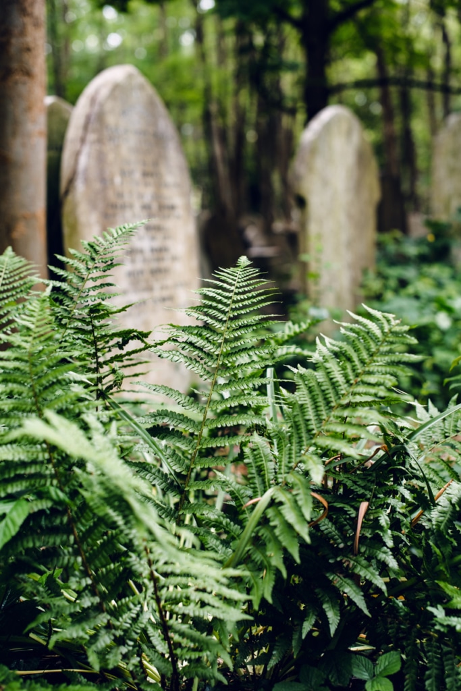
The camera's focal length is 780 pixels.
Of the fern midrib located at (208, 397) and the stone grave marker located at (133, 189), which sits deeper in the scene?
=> The stone grave marker.
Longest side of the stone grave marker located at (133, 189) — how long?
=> 116 centimeters.
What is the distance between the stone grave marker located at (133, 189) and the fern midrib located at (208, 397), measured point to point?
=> 133 centimeters.
